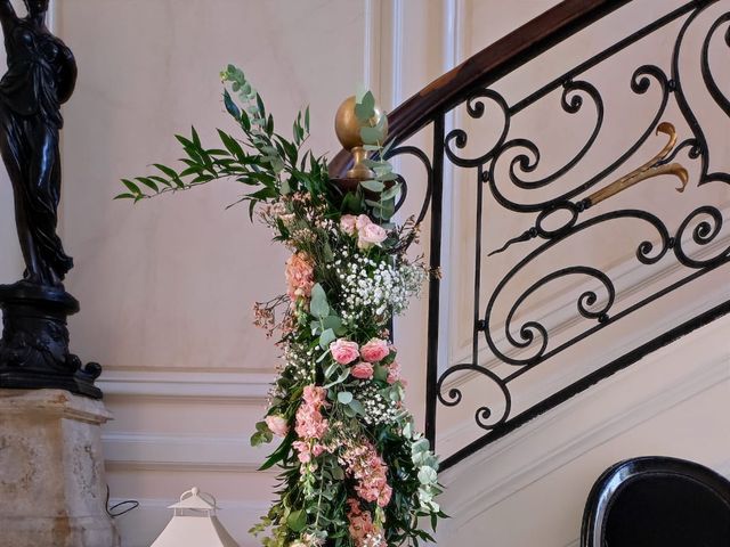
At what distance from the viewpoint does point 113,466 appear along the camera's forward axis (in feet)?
9.96

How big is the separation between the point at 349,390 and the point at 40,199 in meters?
1.66

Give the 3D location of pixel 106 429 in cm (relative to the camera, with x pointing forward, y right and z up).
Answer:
(308, -100, -60)

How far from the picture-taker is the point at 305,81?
3.33 metres

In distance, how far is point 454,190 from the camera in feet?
10.9

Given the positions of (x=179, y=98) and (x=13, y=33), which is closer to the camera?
(x=13, y=33)

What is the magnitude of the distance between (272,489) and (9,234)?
4.80 feet

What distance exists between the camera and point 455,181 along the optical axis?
3318 millimetres

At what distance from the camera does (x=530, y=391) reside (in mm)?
2898

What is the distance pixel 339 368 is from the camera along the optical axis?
155 cm

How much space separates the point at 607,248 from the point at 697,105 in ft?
2.22

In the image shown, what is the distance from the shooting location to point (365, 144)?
5.60 feet

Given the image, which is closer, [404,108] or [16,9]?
[404,108]

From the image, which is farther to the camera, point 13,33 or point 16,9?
point 16,9

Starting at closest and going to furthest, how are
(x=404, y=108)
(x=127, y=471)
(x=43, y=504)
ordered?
1. (x=404, y=108)
2. (x=43, y=504)
3. (x=127, y=471)

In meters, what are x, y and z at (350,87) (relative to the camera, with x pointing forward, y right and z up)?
(3.30, -0.06, 0.77)

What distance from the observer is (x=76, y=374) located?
2.70 meters

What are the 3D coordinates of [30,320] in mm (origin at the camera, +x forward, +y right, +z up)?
(2627, -1101, -156)

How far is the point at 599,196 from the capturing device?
2078 millimetres

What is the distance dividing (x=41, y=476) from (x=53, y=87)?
1.34m

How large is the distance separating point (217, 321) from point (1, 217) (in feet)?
3.17

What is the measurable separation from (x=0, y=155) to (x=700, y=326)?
238 centimetres

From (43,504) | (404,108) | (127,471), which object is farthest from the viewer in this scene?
(127,471)
